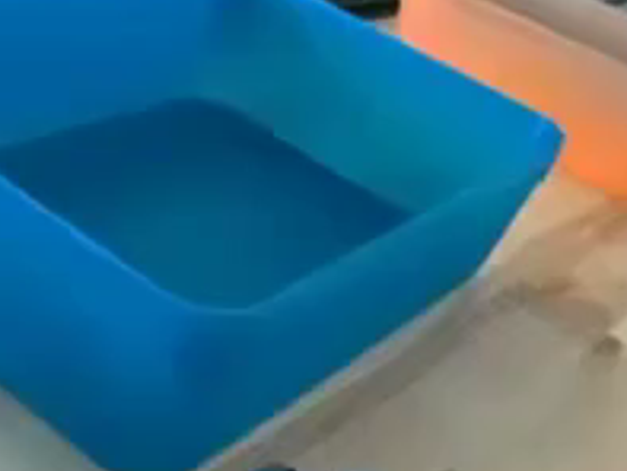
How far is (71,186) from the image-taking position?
413 mm

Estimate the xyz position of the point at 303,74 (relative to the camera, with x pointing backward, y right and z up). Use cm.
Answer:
(-49.6, -0.6, 7.4)

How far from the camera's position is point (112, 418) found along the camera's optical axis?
0.892 feet

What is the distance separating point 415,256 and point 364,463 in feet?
0.24

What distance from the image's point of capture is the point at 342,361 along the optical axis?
0.34 m

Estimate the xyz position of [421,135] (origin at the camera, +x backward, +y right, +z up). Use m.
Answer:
(-0.472, 0.047, 0.044)

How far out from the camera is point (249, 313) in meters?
0.26

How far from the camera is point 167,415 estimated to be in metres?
0.26

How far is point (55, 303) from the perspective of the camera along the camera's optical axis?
267 millimetres

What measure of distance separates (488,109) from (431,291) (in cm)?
10.6

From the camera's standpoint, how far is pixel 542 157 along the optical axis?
42.7 centimetres

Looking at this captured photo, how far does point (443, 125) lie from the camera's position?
1.528ft

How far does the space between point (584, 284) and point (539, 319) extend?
41 millimetres

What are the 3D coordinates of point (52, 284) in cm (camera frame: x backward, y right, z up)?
(-26.5, -6.8, -1.3)

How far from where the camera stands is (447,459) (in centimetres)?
31.0

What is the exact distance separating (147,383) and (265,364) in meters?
0.04
